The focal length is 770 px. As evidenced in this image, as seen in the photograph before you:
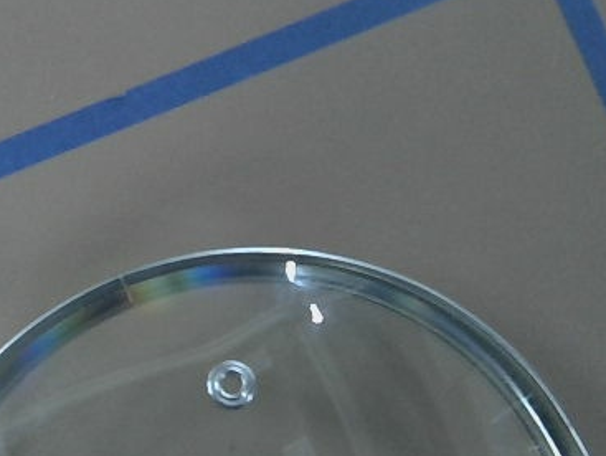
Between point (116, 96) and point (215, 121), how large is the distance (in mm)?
29

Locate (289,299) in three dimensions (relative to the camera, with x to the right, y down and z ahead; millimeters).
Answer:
(-4, 20, 212)

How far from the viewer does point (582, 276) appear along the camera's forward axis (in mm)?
229

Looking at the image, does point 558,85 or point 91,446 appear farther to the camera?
point 558,85

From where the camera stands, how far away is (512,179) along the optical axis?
230 mm

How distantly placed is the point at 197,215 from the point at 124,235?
0.071 ft

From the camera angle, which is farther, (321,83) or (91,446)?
(321,83)

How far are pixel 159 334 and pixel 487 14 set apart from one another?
0.133 metres

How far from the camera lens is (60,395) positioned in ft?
0.668

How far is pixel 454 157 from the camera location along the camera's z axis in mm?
228

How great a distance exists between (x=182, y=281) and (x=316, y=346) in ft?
0.135

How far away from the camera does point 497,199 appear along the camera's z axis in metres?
0.229

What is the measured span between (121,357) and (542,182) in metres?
0.130

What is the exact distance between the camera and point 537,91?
0.763 ft

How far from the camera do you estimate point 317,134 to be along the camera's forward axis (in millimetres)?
224

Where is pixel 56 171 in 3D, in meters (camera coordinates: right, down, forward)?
(-0.070, -0.016, 0.214)

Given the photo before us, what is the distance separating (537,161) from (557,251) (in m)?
0.027

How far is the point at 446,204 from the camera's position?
0.227 m

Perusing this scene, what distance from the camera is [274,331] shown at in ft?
0.695

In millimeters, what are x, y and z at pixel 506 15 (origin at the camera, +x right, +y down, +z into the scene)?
(59, -62, 234)
